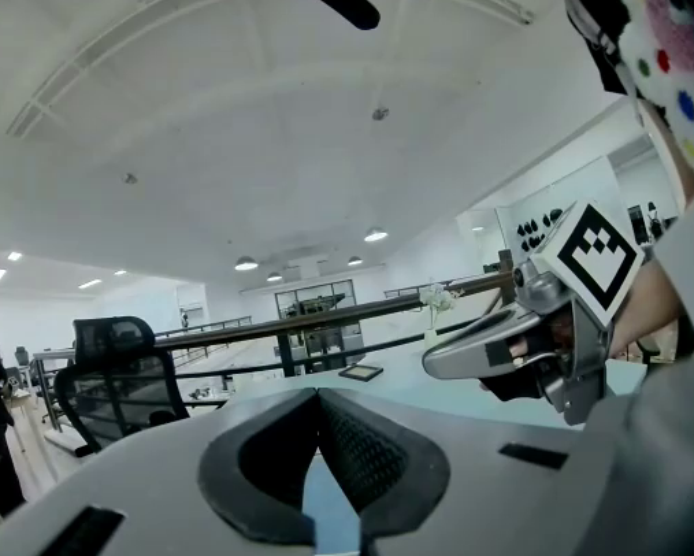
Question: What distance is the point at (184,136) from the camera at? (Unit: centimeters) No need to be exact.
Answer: 187 cm

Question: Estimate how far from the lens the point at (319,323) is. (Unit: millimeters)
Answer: 991 mm

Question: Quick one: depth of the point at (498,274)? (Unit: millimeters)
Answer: 1144 mm

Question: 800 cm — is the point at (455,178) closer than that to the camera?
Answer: Yes

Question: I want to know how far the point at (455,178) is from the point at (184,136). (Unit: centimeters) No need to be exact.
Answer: 418 cm

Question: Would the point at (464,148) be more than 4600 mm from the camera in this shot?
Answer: No

